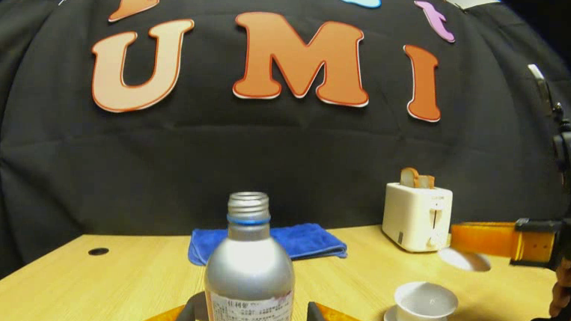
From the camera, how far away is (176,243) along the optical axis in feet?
1.532

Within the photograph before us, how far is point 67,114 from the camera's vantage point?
417 millimetres

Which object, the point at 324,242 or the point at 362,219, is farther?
the point at 362,219

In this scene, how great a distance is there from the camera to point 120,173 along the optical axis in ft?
1.541

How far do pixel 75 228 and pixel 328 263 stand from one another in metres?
0.646

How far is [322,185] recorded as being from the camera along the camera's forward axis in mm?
610

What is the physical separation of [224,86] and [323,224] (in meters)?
0.472

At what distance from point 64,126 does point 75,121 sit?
3.8 centimetres

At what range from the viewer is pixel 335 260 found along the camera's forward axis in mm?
414

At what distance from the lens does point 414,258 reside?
0.407 metres

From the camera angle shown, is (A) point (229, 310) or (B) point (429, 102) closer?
(A) point (229, 310)

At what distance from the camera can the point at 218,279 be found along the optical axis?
0.392 ft

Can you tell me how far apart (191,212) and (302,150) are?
321 millimetres

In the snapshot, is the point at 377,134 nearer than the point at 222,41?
No

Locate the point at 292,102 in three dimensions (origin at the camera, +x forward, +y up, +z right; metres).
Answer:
(0.571, 0.161, 0.021)

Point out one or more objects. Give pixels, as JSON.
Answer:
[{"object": "white teacup", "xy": [426, 303]}, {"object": "white lid", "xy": [463, 259]}, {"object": "silver water bottle", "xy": [249, 291]}]

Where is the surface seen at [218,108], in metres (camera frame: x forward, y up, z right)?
(0.526, 0.142, -0.149)

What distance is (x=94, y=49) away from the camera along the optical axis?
42.7cm
